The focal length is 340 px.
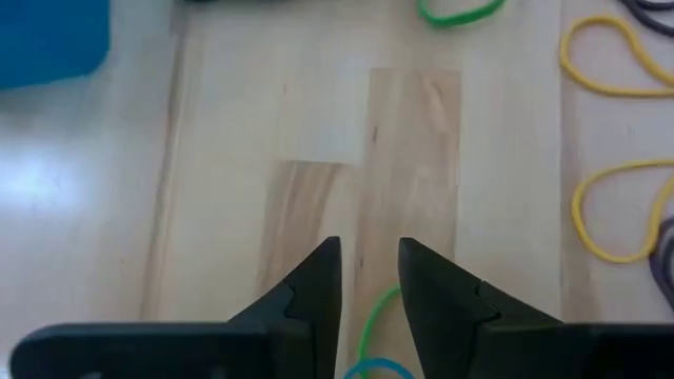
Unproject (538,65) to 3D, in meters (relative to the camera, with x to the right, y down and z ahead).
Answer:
(0.092, -0.059, 0.157)

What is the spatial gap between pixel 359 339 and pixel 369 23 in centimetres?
15.1

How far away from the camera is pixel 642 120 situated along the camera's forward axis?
0.487ft

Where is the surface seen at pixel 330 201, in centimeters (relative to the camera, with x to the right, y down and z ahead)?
(-0.5, 0.4, 16.0)

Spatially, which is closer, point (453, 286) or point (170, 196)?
point (453, 286)

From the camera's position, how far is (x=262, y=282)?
6.24 inches

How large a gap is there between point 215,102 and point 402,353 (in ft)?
0.491

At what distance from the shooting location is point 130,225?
0.170 metres

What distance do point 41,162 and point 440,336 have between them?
8.55 inches

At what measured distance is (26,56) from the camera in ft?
0.508

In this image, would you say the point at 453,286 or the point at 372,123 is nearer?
the point at 453,286

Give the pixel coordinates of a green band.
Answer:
[371,320]

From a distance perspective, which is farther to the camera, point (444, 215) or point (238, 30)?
point (238, 30)

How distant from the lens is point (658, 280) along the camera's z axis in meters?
0.139

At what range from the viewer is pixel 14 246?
0.176 meters

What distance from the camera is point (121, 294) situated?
16.6cm

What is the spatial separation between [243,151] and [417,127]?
0.279 feet

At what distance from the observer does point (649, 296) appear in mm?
139
